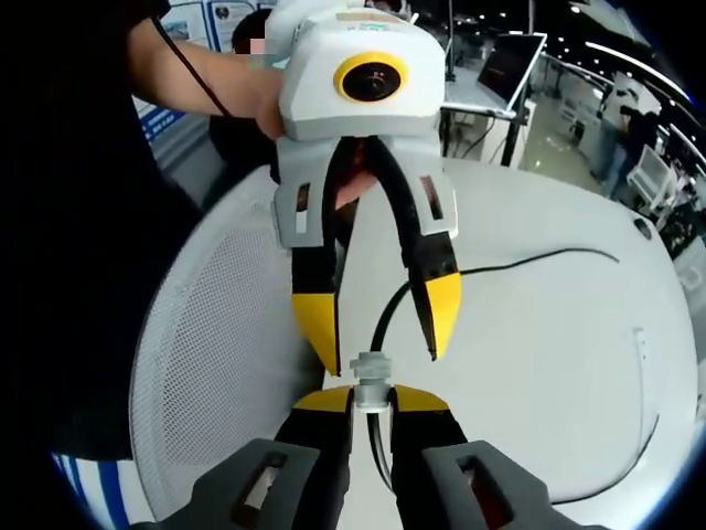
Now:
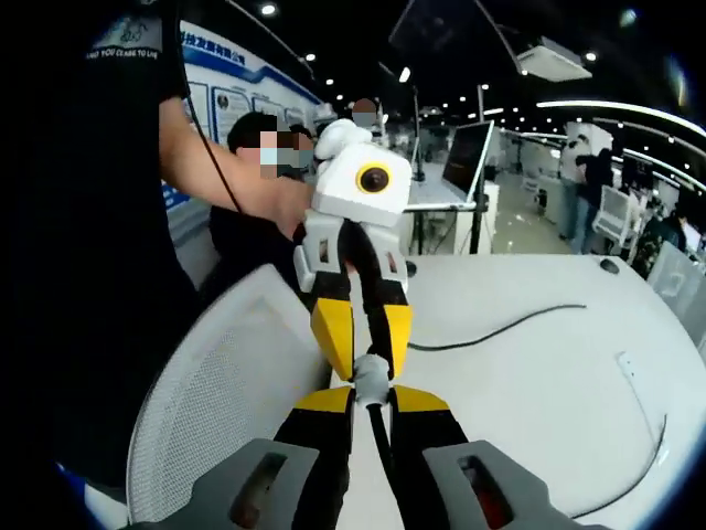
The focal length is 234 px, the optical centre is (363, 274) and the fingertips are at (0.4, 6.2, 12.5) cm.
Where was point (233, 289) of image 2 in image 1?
[225, 199]
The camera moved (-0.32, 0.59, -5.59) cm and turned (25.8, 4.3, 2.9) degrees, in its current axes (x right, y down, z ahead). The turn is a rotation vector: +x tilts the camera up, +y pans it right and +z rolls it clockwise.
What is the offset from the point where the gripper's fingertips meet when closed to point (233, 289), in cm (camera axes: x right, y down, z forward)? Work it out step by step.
Match in image 1: (225, 199)
Lens distortion: too large to triangulate
Depth ≈ 27.6 cm
Right of the camera ≈ -17.3 cm
Down from the camera ≈ 2.1 cm
From the fingertips = (right, down, depth) − fingertips = (-17.3, 2.1, 27.6) − (0.4, 6.2, 12.5) = (-17.7, -4.1, 15.1) cm
Between the fingers? no
